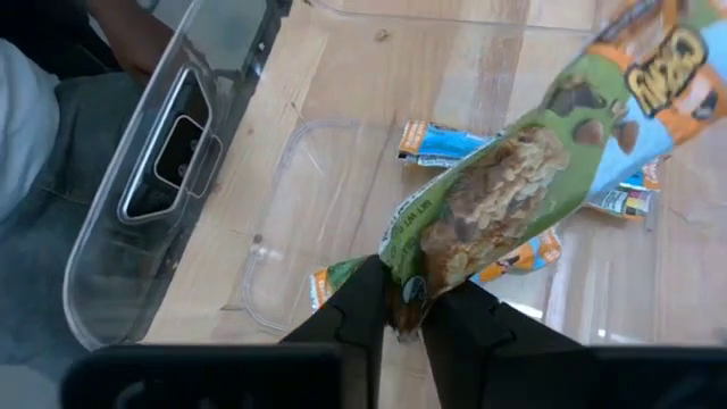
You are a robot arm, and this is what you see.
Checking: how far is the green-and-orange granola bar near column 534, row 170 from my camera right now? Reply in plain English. From the viewpoint of this photo, the green-and-orange granola bar near column 534, row 170 is 7.7 centimeters away.
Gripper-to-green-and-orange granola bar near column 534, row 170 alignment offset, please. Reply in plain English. The gripper is lined up with the green-and-orange granola bar near column 534, row 170 once it moves 2.5 centimeters right and 3.5 centimeters up.
